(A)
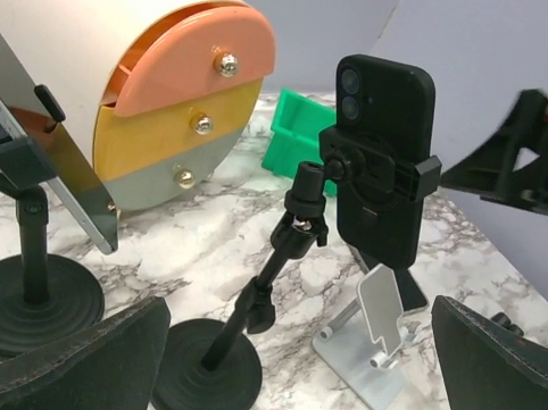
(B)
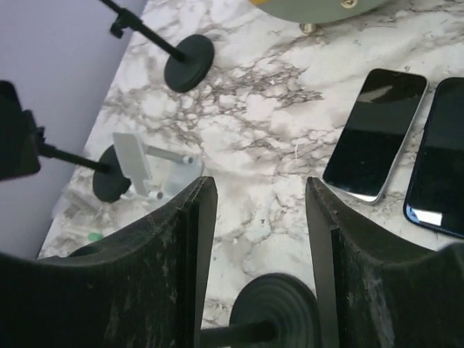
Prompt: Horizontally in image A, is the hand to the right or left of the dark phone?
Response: left

